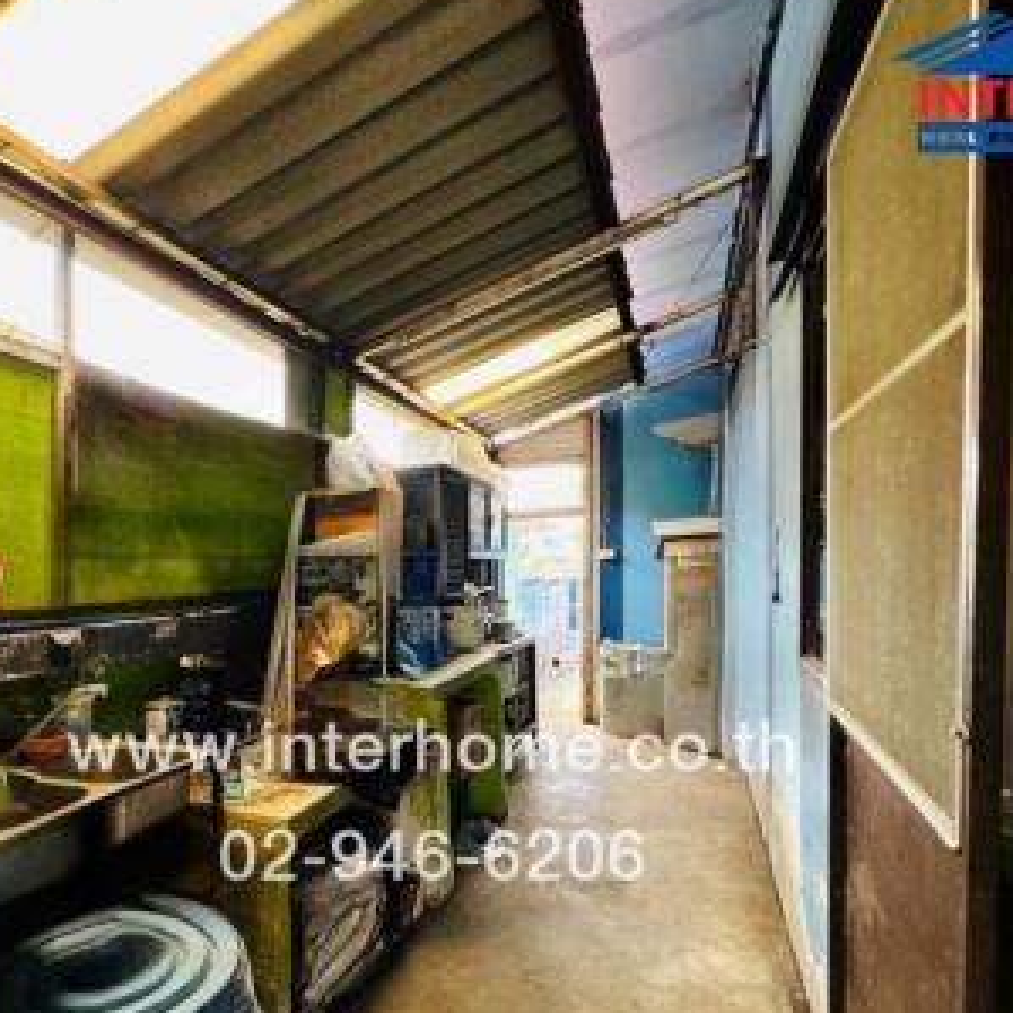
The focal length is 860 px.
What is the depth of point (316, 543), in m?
3.664
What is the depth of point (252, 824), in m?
2.524
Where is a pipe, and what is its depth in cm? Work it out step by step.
Position in the image: (550, 265)
Opposite edges: (364, 350), (750, 171)
Size in pixels = √((750 − 364)² + (350 − 171)²) = 425 px
True size ≈ 200.0 cm
Distance from the camera = focal length × true size / size in pixels = 860 × 200.0 / 425 = 404.7 cm
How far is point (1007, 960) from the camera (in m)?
1.376
